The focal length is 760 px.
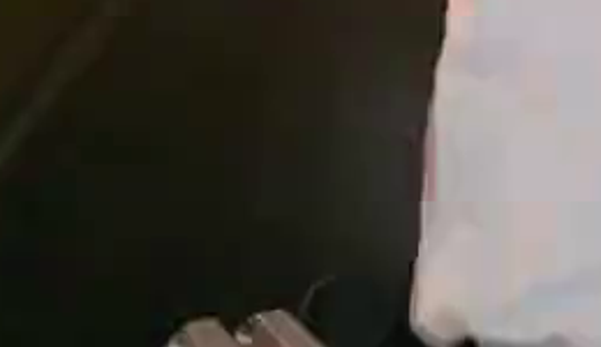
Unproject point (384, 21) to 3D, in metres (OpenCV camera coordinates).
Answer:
(0.042, -0.074, 0.368)

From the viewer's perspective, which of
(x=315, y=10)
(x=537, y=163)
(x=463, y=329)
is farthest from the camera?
(x=315, y=10)

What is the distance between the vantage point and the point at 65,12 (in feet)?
1.158

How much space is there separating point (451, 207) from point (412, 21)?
0.121m

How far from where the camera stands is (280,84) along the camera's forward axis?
32.9cm

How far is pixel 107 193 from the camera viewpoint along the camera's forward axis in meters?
0.280

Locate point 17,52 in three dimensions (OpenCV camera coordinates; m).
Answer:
(-0.112, -0.050, 0.331)

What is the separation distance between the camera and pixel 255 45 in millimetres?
347

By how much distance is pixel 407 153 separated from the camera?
304 millimetres

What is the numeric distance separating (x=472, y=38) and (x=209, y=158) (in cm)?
15.1

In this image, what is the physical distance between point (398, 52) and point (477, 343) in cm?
15.4

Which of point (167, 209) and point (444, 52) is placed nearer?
point (167, 209)

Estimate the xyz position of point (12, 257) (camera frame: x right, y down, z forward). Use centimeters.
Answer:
(-8.7, 2.5, 26.0)

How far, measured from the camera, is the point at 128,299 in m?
0.250

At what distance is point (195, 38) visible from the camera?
34.7cm

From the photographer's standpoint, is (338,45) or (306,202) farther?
(338,45)

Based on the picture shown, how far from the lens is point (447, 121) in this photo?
321mm

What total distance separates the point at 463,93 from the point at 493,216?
2.85 inches

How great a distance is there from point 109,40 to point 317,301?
0.514 ft

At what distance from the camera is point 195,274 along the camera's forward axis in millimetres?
258

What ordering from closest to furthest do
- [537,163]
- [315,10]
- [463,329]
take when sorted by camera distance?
[463,329]
[537,163]
[315,10]

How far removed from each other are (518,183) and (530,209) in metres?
0.014
